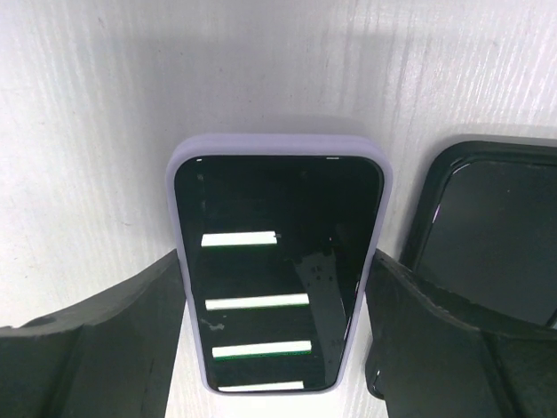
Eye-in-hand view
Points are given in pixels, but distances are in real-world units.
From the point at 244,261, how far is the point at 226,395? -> Roughly 3.6 inches.
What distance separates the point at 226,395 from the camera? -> The camera is 7.0 inches from the point at 226,395.
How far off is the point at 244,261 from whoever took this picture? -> Roughly 5.2 inches from the viewpoint.
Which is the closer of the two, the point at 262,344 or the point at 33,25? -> The point at 33,25 is closest.
